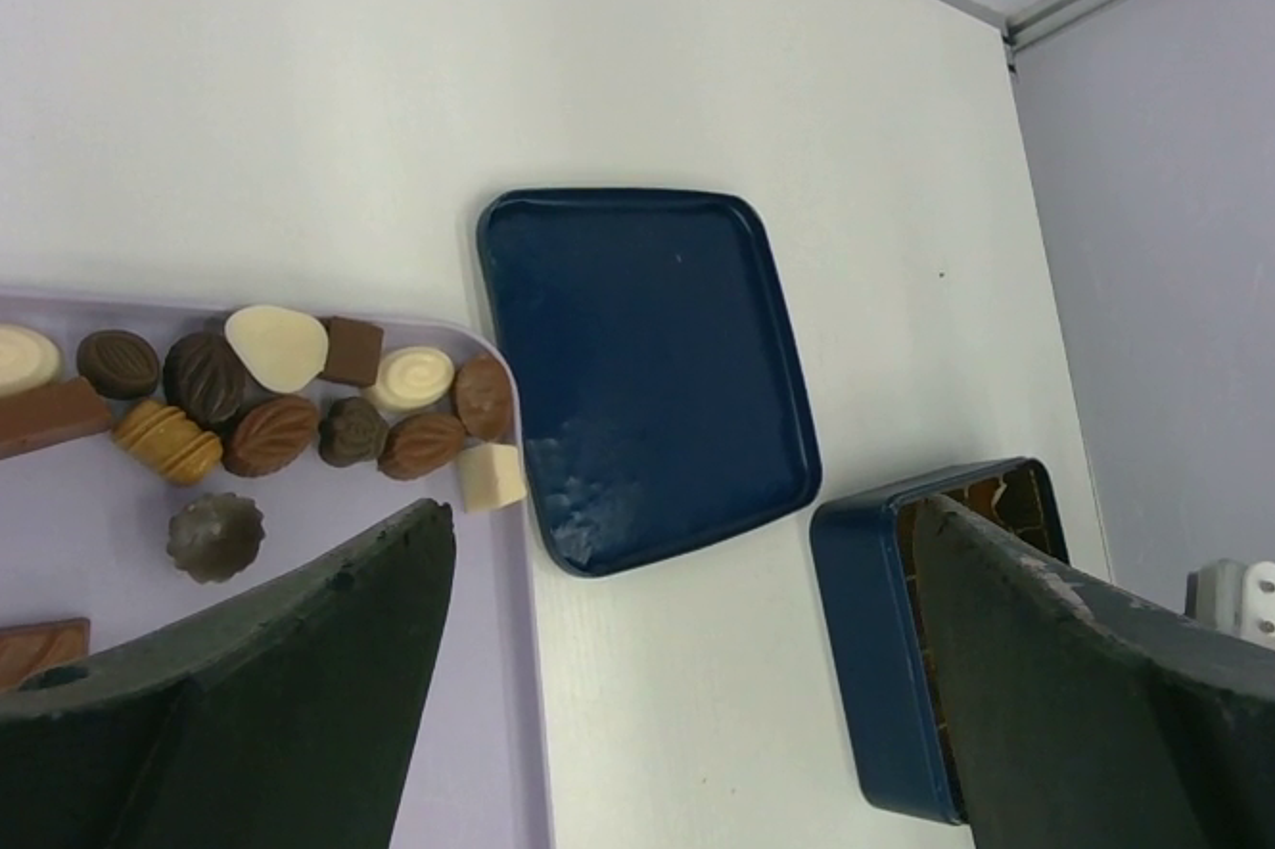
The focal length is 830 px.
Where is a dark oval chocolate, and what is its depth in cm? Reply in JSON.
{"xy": [117, 361], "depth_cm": 26.9}
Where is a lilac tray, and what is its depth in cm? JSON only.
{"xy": [20, 539], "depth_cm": 25.6}
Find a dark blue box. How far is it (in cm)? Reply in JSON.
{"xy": [861, 524], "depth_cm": 45.7}
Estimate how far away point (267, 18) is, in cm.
33.5
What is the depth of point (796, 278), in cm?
51.7
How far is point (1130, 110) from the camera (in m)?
0.76
